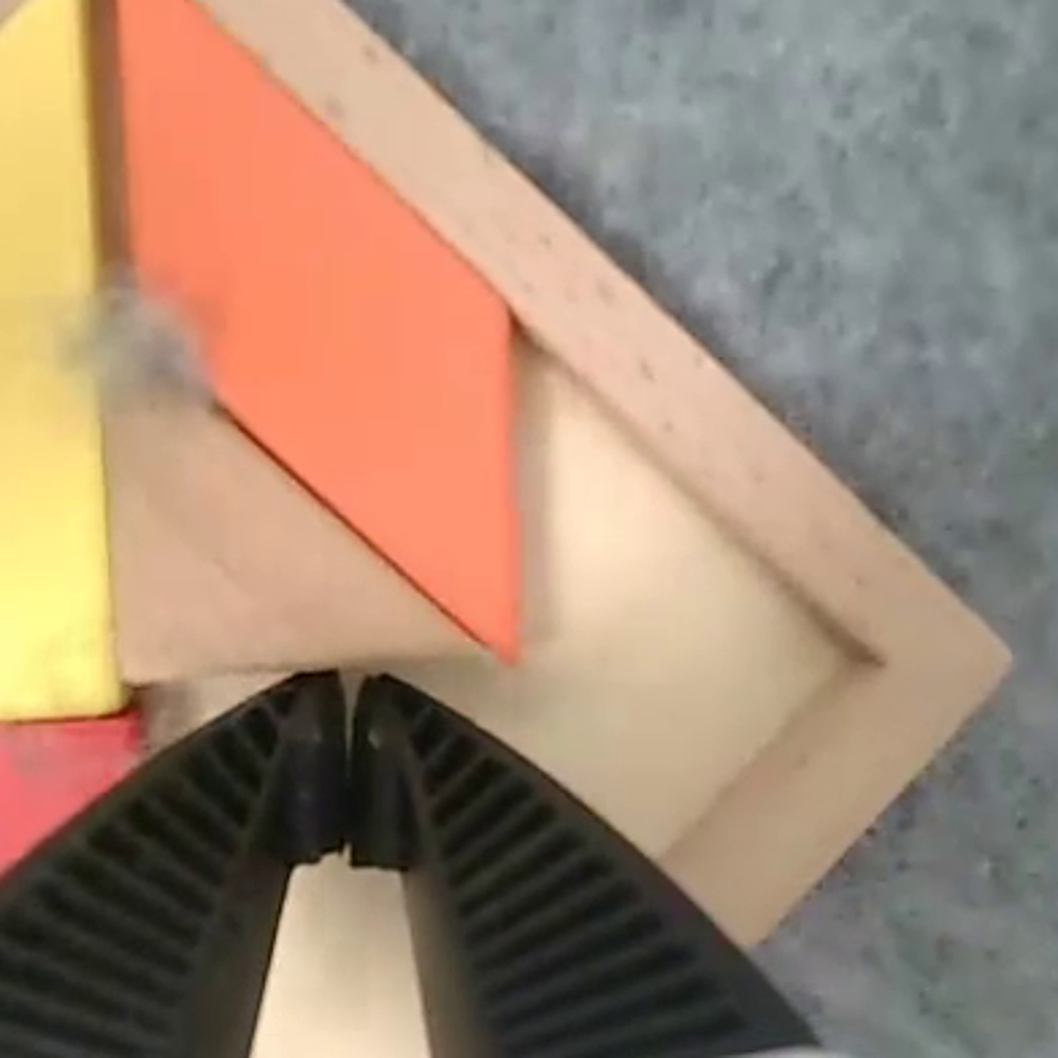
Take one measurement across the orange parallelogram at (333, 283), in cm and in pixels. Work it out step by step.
Real size ≈ 2.5 cm
Opposite edges: (219, 398), (409, 209)
Apparent size = sqrt((409 - 219)^2 + (398 - 209)^2) = 268 px
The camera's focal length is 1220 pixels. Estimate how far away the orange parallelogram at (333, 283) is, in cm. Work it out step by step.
Depth = focal length * real size / apparent size = 1220 * 2.5 / 268 = 11.4 cm
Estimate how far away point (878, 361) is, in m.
0.128
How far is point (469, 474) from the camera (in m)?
0.117
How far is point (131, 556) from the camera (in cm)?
11.6
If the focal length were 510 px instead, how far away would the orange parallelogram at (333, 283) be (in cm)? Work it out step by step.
Depth = focal length * real size / apparent size = 510 * 2.5 / 268 = 4.8 cm
